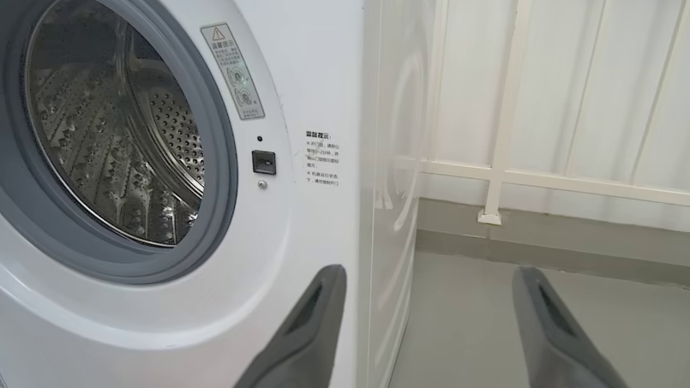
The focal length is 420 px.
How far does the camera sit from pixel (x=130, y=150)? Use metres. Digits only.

0.826

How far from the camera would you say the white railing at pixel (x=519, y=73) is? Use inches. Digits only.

43.8

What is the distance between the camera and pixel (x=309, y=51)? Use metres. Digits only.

0.355

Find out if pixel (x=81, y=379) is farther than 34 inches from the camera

No

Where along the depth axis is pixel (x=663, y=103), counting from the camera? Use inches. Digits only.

40.9

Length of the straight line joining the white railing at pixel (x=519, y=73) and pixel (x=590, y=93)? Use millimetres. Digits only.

238

